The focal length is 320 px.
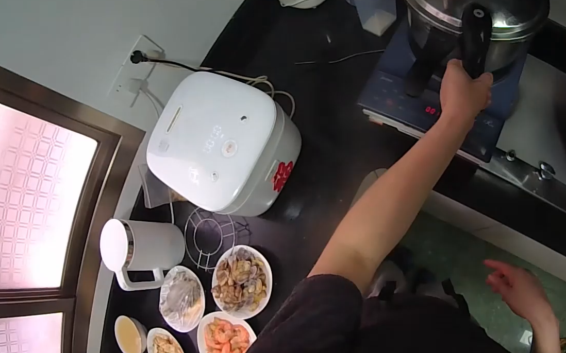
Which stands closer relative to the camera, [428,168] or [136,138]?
[428,168]

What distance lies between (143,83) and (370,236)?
717 millimetres

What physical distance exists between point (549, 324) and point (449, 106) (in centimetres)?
34.9

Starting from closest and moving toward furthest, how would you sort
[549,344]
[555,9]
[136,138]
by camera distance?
1. [549,344]
2. [555,9]
3. [136,138]

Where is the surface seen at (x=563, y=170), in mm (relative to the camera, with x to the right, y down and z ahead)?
(692, -36, 566)

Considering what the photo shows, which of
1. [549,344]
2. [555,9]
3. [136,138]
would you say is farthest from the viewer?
[136,138]

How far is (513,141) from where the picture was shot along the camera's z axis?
0.624m

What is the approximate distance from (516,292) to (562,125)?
0.547m

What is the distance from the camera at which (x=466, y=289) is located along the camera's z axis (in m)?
1.244

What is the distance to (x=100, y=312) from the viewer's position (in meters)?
0.885

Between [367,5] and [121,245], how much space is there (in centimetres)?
91.0

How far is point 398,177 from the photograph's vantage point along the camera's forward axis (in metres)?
0.371

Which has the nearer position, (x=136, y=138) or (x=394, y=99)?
(x=394, y=99)

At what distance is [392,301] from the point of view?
1.626 ft

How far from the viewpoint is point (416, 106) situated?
22.98 inches

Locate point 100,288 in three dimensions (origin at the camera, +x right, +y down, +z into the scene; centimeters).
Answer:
(-62.3, 33.4, 87.3)

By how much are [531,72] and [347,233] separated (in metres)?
0.724

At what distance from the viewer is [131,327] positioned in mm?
881

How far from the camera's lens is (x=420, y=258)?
4.527 feet

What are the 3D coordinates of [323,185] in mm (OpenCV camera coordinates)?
(113, 26, 878)

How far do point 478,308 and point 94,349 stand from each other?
1.640 m

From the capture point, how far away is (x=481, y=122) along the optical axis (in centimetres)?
54.2

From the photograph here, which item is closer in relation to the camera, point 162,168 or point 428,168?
point 428,168
